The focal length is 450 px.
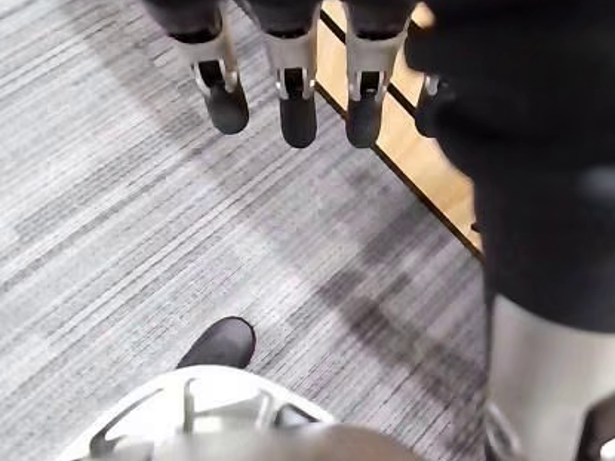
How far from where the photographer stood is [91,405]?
0.55 metres

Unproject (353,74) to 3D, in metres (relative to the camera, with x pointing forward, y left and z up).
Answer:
(0.160, -0.017, 0.055)

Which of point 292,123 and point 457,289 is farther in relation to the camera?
point 457,289

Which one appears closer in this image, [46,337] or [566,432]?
[566,432]

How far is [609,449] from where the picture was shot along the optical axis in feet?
0.23

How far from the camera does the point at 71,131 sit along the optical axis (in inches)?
25.07

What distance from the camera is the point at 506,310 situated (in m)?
0.07

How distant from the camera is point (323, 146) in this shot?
2.220 feet

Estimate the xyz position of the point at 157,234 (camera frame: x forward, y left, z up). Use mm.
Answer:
(613, 197, -6)

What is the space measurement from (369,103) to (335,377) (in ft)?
1.59

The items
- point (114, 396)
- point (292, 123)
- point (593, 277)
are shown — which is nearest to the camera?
point (593, 277)

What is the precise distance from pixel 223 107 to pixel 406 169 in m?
0.53

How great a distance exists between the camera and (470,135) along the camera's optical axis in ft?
0.20

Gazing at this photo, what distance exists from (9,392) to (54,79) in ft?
1.34

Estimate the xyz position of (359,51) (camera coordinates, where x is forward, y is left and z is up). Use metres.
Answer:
(0.145, -0.017, 0.057)

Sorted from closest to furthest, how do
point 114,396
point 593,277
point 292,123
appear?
point 593,277 → point 292,123 → point 114,396

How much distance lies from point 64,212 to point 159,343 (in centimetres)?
20.9

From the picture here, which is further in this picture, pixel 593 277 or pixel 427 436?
pixel 427 436

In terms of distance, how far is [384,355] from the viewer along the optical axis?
0.60 meters

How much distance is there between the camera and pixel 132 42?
682 mm

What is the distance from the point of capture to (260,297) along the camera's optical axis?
0.61m

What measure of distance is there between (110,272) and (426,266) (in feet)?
1.41

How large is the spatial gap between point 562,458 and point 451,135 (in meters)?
0.06
